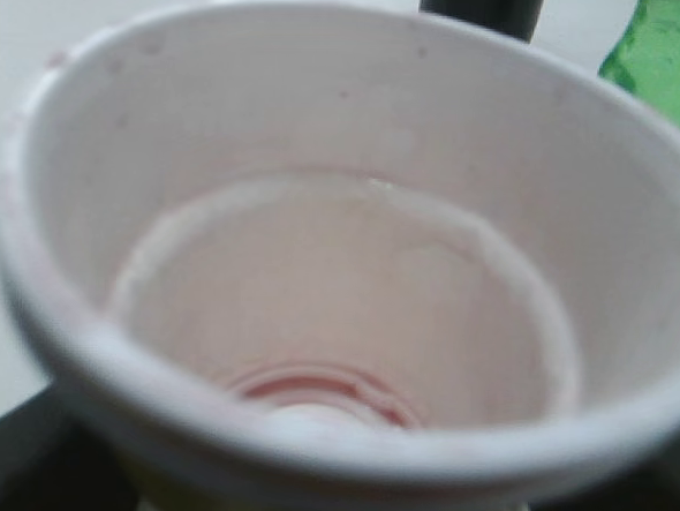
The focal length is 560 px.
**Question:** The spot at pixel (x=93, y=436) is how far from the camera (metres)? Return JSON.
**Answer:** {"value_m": 0.082}

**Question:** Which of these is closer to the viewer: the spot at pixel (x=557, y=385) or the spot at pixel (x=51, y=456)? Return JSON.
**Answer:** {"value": "spot at pixel (x=51, y=456)"}

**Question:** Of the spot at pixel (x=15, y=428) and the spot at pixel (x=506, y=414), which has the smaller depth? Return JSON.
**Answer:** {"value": "spot at pixel (x=15, y=428)"}

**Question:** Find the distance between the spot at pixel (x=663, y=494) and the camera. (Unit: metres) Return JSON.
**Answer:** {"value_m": 0.065}

